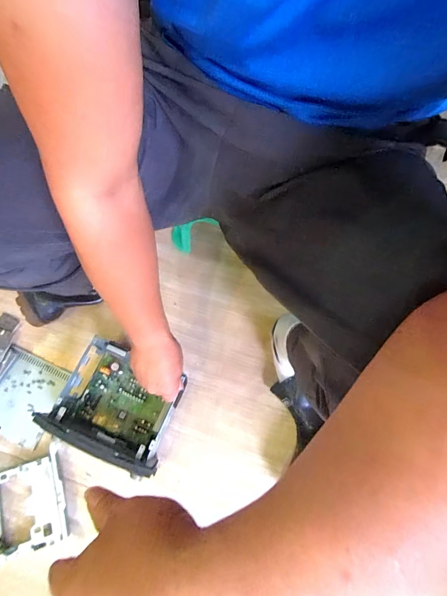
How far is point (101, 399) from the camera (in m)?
0.507
